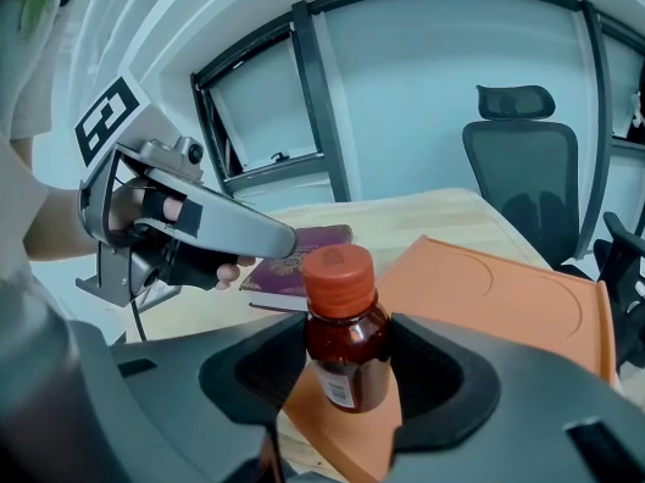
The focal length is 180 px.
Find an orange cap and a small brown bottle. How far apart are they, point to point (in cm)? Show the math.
Orange cap: at (339, 283), depth: about 8.0 cm
Small brown bottle: at (348, 342), depth: about 8.6 cm
Difference in the image plane: about 3.5 cm
Depth difference = 8.6 - 8.0 = 0.6 cm
Total distance = sqrt(difference in the image plane^2 + depth difference^2) = sqrt(3.5^2 + 0.6^2) = 3.6 cm
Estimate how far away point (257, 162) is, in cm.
130.6
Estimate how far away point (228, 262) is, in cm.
13.3
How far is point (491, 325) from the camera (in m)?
0.130
